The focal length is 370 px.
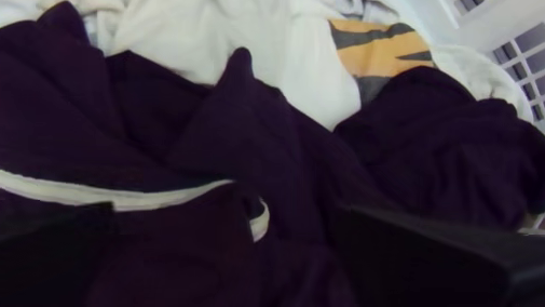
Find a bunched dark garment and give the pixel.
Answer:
(184, 305)

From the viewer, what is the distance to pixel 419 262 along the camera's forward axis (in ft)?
0.23

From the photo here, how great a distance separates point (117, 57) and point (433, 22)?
286 millimetres

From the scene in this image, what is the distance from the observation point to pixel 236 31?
18.5cm

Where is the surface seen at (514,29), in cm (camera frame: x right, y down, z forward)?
(21.7, -10.0, 26.4)

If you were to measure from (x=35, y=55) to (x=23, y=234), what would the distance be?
0.10m

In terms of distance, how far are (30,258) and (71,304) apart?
2.3 centimetres

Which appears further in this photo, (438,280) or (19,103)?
(19,103)

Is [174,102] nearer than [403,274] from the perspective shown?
No

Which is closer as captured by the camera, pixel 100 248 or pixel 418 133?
pixel 100 248

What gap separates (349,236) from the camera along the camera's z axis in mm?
102

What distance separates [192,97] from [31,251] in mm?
98

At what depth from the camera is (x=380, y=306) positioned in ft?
0.28

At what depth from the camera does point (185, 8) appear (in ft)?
0.52

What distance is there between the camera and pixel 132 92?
0.458ft

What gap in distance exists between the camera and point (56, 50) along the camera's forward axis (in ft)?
0.43

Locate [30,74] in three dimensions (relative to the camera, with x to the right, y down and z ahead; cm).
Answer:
(-9.5, -3.0, 12.3)

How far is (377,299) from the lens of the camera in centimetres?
8.6
